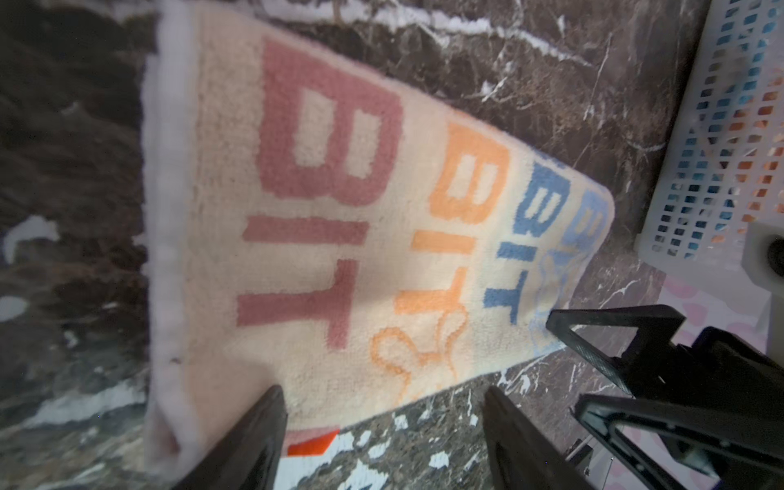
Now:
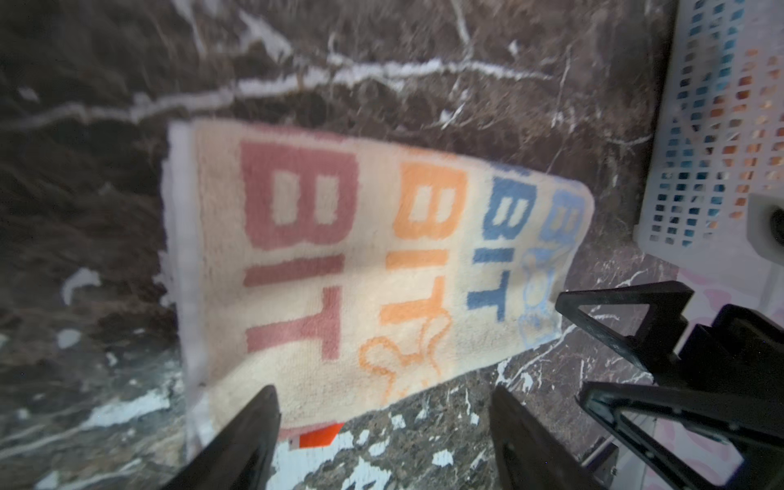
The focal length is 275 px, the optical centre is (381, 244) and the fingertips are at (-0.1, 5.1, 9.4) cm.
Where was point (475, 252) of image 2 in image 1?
[500, 246]
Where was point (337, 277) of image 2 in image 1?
[356, 249]
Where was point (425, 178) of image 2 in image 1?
[470, 146]
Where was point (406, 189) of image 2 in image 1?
[450, 154]
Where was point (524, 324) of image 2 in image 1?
[534, 330]
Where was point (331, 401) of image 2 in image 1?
[335, 401]
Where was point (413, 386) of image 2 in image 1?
[428, 389]
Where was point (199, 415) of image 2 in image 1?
[169, 401]
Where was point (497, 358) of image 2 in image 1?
[509, 364]
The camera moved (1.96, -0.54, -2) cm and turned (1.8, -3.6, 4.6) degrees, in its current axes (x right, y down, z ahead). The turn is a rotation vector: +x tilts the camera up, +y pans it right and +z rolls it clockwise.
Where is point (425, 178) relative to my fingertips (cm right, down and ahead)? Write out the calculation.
Match in image 1: (470, 146)
Lens distortion: small
Corrected for the turn = (470, 146) rotated by (-1.8, 3.6, -4.6) degrees = (480, 146)
Parallax in x = 480 - 425 = 55 px
Pixels from centre = 480 - 381 = 99 px
Depth = (focal length * move right - pixels from centre * move ahead) / parallax = (275 * 1.96 - 99 * (-2)) / 55 = (539 - (-198)) / 55 = 737 / 55 = 13.4 cm
Right of the camera ~ 2.1 cm
Down from the camera ~ -3.0 cm
From the fingertips = (right, down, depth) - fingertips = (2.1, -3.0, 13.4) - (-0.1, 5.1, 9.4) = (2.2, -8.1, 4.0) cm
Between the fingers? no
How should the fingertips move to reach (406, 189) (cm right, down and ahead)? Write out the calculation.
Match in image 1: (450, 154)
Lens distortion: small
Corrected for the turn = (450, 154) rotated by (-1.8, 3.6, -4.6) degrees = (461, 156)
Parallax in x = 461 - 406 = 55 px
Pixels from centre = 461 - 381 = 80 px
Depth = (focal length * move right - pixels from centre * move ahead) / parallax = (275 * 1.96 - 80 * (-2)) / 55 = (539 - (-160)) / 55 = 699 / 55 = 12.7 cm
Right of the camera ~ 1.1 cm
Down from the camera ~ -2.4 cm
From the fingertips = (right, down, depth) - fingertips = (1.1, -2.4, 12.7) - (-0.1, 5.1, 9.4) = (1.2, -7.5, 3.3) cm
Between the fingers? no
